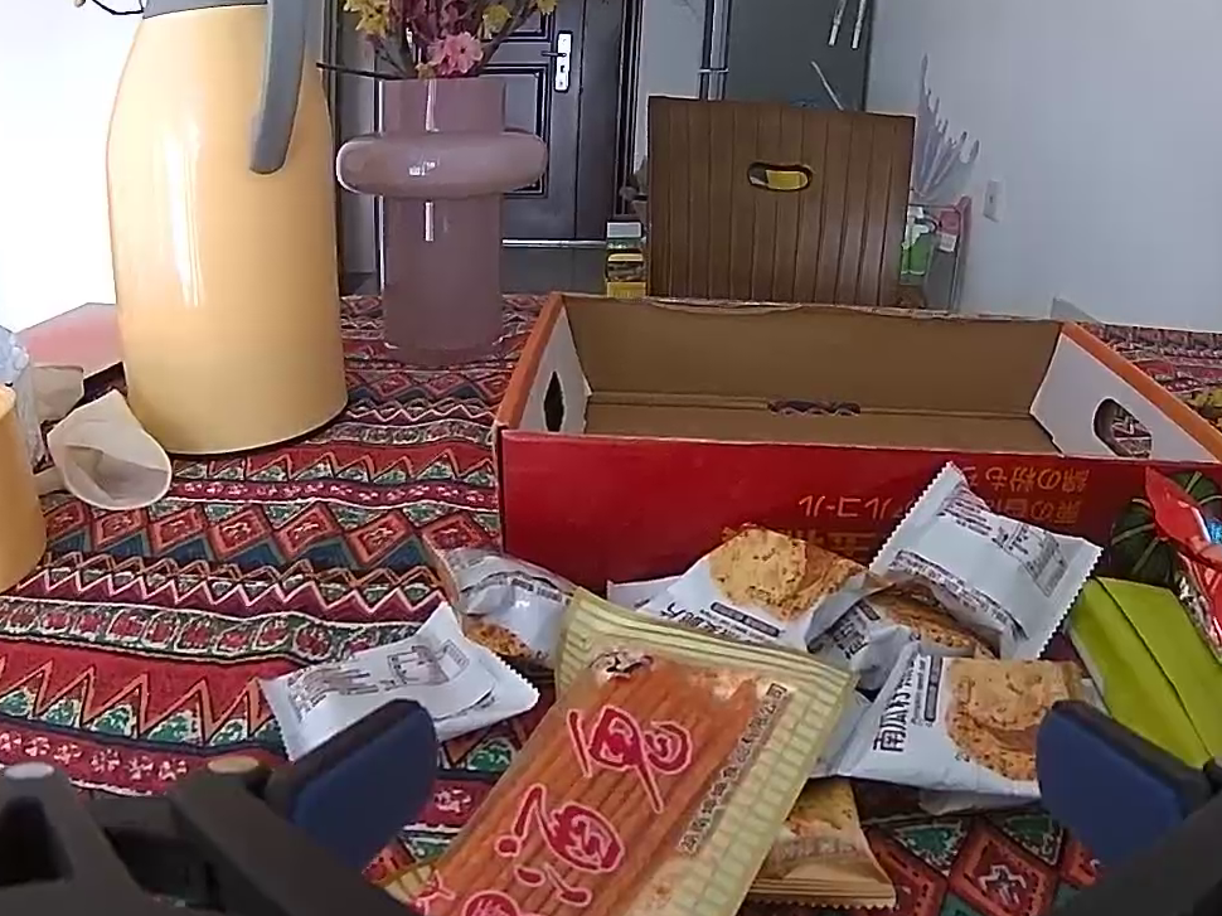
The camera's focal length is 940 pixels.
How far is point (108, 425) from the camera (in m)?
0.41
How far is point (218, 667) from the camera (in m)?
0.31
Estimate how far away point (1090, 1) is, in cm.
155.0
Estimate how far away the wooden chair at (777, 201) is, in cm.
138.8
